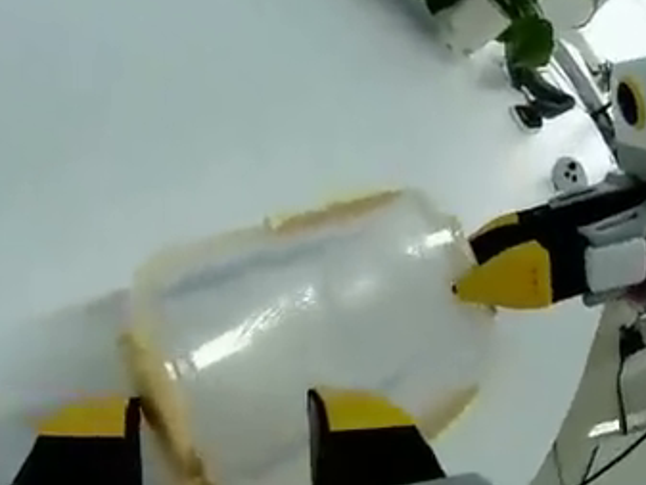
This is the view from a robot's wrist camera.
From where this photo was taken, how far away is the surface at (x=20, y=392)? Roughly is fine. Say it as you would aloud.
thirteen centimetres

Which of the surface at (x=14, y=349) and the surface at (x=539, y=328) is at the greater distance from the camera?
the surface at (x=539, y=328)

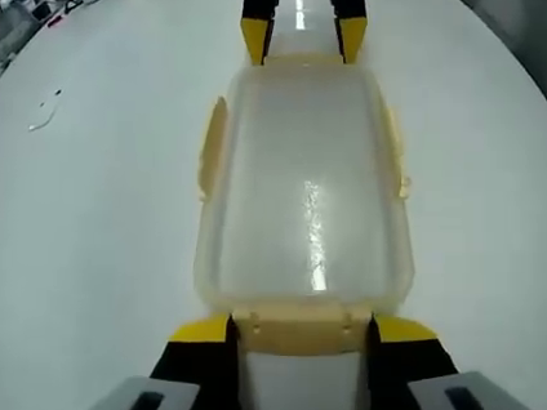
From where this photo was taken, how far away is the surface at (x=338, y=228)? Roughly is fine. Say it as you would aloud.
thirteen centimetres

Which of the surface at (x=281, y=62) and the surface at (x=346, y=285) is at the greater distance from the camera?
the surface at (x=281, y=62)

